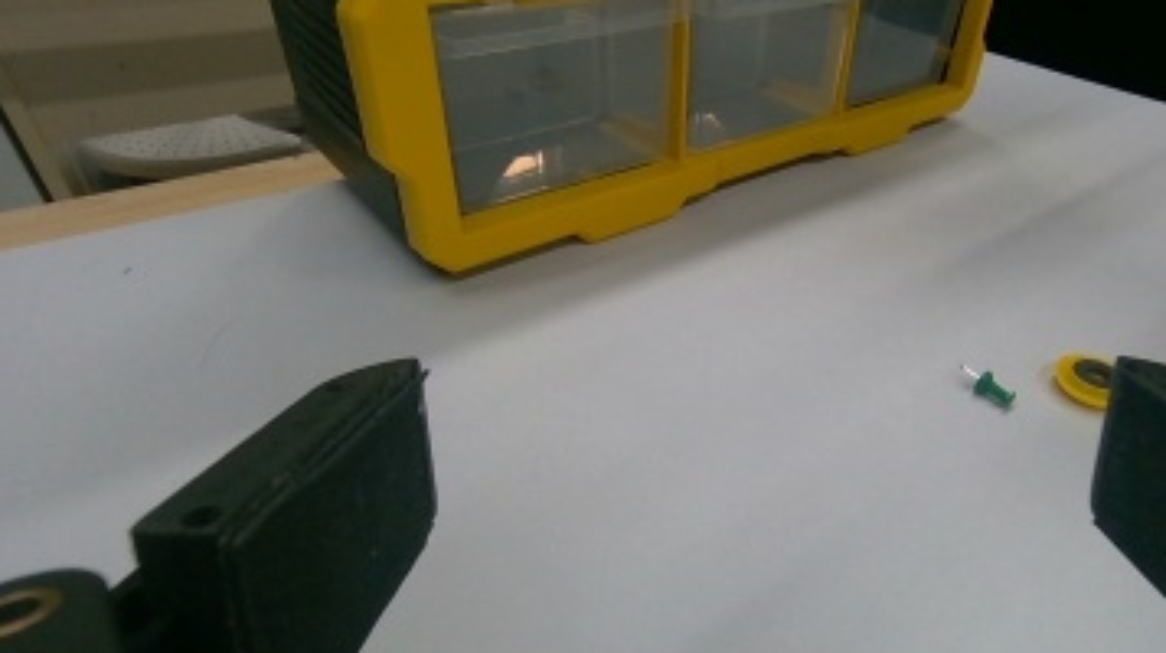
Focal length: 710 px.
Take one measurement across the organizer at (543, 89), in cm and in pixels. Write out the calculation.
Actual span: about 39.4 cm
Opposite edges: (302, 111), (955, 111)
Apparent span = 955 - 302 = 653 px
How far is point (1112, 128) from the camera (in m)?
0.497
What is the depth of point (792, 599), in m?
0.188
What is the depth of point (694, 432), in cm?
23.7
